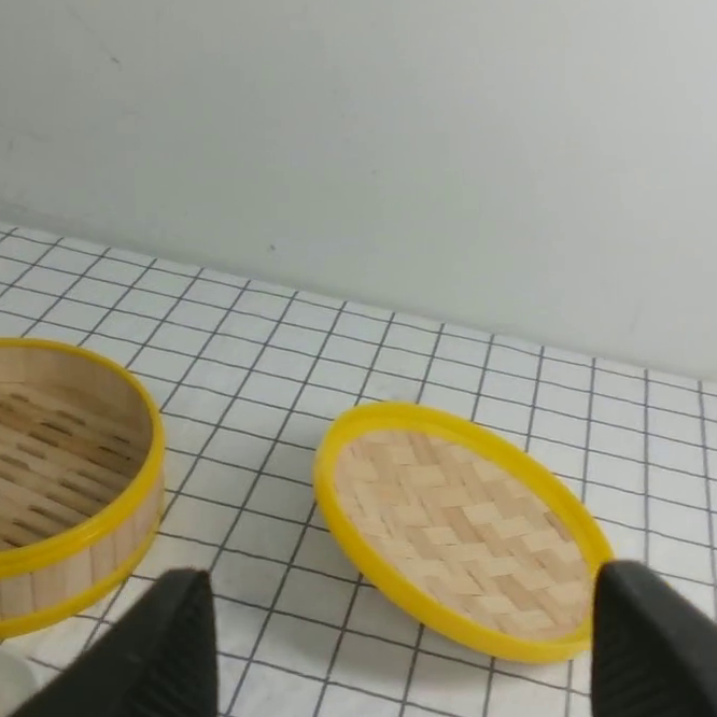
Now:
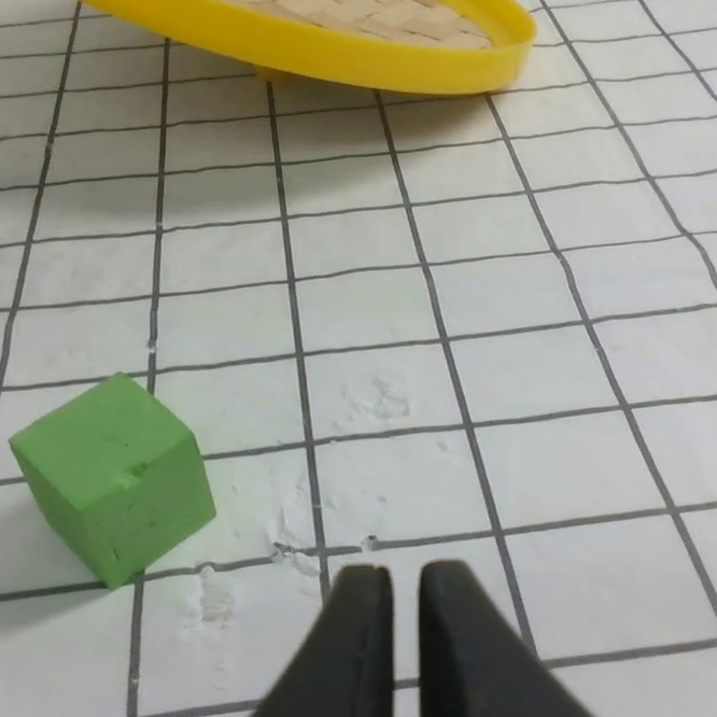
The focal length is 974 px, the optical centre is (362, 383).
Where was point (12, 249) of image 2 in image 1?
[239, 661]
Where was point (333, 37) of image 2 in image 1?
[465, 628]
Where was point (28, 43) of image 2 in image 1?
[299, 468]
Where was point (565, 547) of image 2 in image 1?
out of view
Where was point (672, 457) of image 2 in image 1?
out of view
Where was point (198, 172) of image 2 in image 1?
[365, 637]
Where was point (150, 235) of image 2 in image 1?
[320, 682]
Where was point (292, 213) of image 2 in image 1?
[409, 700]
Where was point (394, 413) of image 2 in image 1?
out of view
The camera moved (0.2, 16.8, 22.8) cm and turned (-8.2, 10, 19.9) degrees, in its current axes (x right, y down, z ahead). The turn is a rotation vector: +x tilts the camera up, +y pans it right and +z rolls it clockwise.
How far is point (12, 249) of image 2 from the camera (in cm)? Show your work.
In image 1: (239, 661)
Lens distortion: small
Without the rotation = (239, 661) rotated by (8.2, -10, -19.9) degrees = (151, 577)
Parallax in y = 577 - 249 = 328 px
Pixels from centre = 577 - 383 = 194 px
Depth = (focal length * move down - pixels from centre * move ahead) / parallax = (974 * 16.8 - 194 * 22.8) / 328 = (16363.2 - 4423.2) / 328 = 11940 / 328 = 36.4 cm
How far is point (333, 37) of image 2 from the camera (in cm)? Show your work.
In image 1: (465, 628)
Lens distortion: small
Without the rotation = (465, 628) rotated by (8.2, -10, -19.9) degrees = (348, 466)
Parallax in y = 466 - 37 = 429 px
Pixels from centre = 466 - 383 = 83 px
Depth = (focal length * move down - pixels from centre * move ahead) / parallax = (974 * 16.8 - 83 * 22.8) / 429 = (16363.2 - 1892.4) / 429 = 14470.8 / 429 = 33.7 cm
